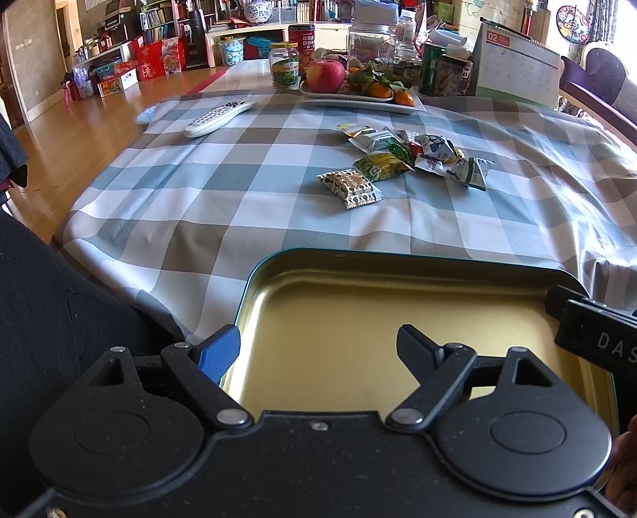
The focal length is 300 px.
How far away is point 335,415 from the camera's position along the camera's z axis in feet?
0.20

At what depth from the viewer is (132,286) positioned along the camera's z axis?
0.23 meters

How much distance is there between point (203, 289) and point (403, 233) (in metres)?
0.20

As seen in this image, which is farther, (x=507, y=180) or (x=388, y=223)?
(x=507, y=180)

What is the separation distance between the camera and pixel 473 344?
207mm

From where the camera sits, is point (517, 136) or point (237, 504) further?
point (517, 136)

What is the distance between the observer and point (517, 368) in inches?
3.00

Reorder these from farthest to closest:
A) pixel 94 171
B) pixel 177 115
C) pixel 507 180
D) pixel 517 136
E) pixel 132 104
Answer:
pixel 132 104 → pixel 94 171 → pixel 177 115 → pixel 517 136 → pixel 507 180

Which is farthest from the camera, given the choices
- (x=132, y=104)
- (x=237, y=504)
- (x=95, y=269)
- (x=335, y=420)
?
(x=132, y=104)

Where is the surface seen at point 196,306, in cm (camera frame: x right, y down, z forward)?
(-11.3, 4.2, 25.2)

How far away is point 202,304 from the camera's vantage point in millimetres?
253

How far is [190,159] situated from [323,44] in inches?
89.68

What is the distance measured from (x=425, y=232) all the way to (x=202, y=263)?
0.757ft

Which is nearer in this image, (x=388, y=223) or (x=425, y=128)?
(x=388, y=223)

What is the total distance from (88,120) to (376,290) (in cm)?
270.7

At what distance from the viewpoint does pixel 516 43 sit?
42.8 cm

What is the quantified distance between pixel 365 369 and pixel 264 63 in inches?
40.60

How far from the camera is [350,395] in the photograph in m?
0.18

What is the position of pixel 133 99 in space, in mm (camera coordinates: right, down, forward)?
(-1558, -1331, 1833)

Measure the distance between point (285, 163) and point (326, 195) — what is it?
0.306 ft

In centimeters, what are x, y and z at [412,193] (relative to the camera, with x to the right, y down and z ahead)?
(10.9, -8.0, 33.8)

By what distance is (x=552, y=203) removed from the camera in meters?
0.34

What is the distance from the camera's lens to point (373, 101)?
0.52 m
